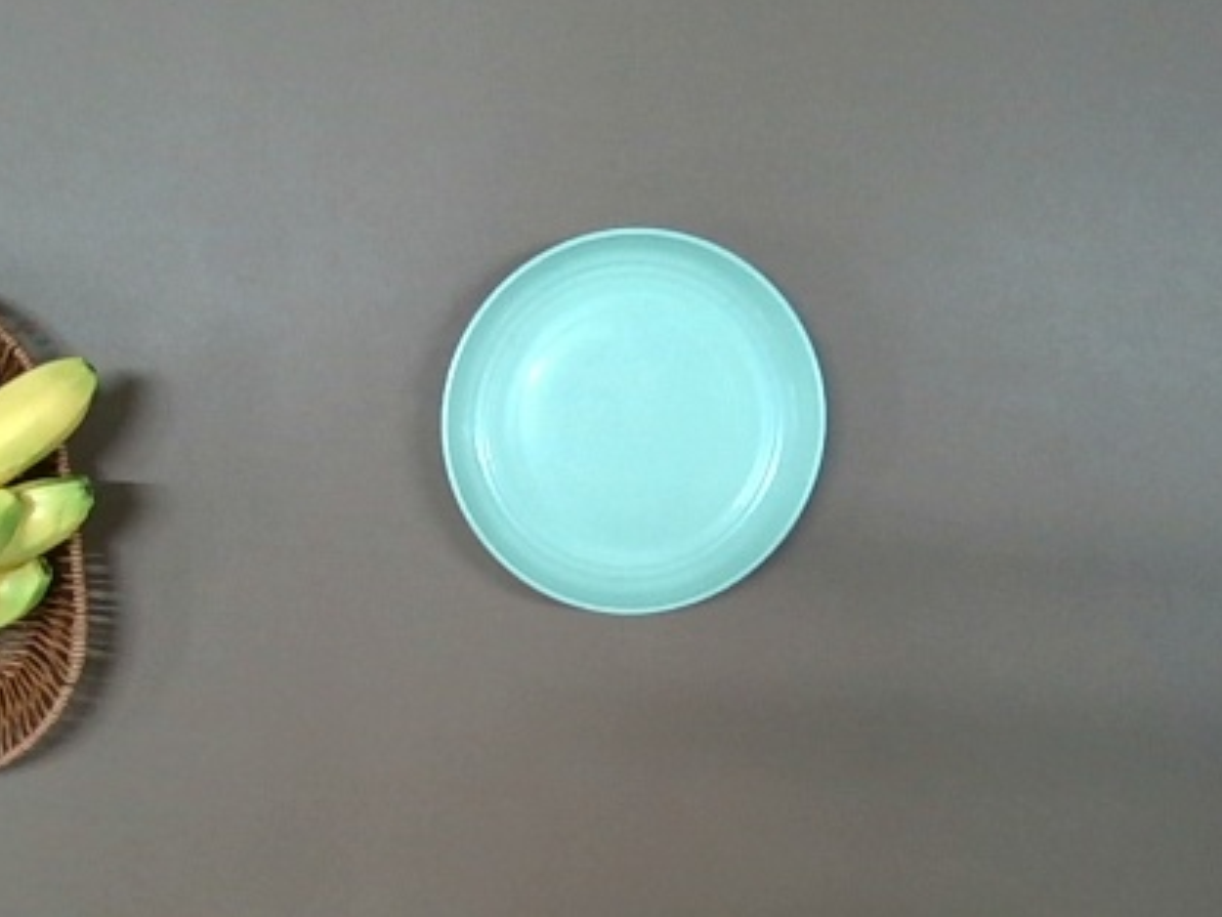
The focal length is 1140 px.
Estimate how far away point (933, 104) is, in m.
0.579
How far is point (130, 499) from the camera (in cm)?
63.0
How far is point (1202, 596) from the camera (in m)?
0.623
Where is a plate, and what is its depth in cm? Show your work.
Location: (637, 414)
Edge pixels: (634, 229), (634, 613)
Size in pixels = 613 - 229 = 384 px
Real size ≈ 19.9 cm
Depth = focal length · real size / size in pixels = 1140 · 19.9 / 384 = 59.1 cm
